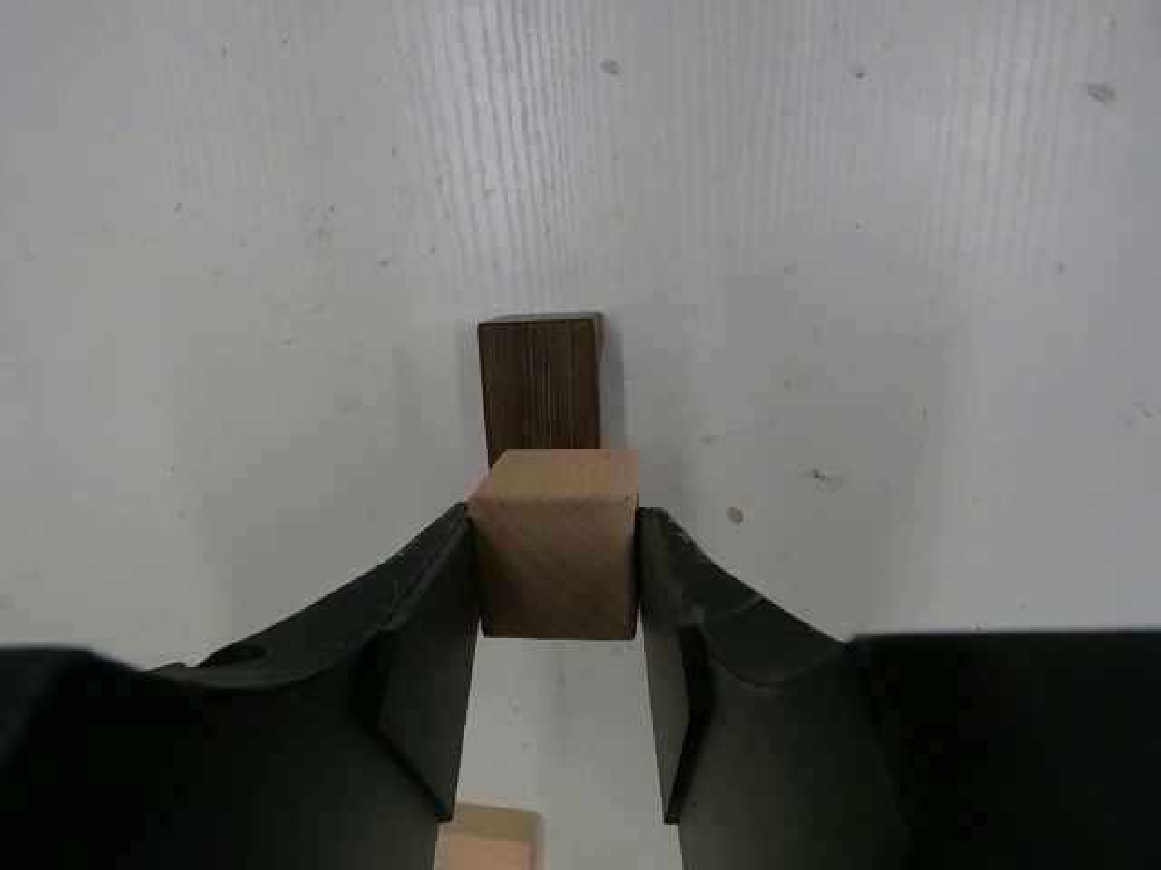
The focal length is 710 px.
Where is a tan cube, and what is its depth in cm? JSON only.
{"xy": [554, 512], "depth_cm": 12.8}
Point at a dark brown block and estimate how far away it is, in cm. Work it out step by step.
Pixel: (541, 357)
Endpoints: (484, 392), (600, 383)
Size in the image = sqrt((600 - 484)^2 + (392 - 383)^2) = 116 px
Actual size ≈ 2.9 cm
Distance = focal length * actual size / size in the image = 710 * 2.9 / 116 = 17.8 cm
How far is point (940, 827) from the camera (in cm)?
3.0
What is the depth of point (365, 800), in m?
0.071
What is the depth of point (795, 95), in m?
0.182
